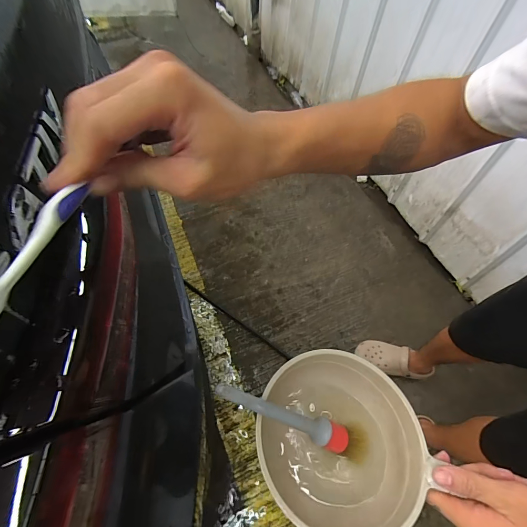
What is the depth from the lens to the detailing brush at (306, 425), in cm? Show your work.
Opposite edges: (215, 391), (366, 449)
True span parallel to the image plane ≈ 17.0 cm
Span in the image = √((366 − 215)² + (449 − 391)²) = 162 px
Focal length ≈ 310 px
Distance = focal length × true span ÷ span in the image = 310 × 17.0 ÷ 162 = 32.5 cm
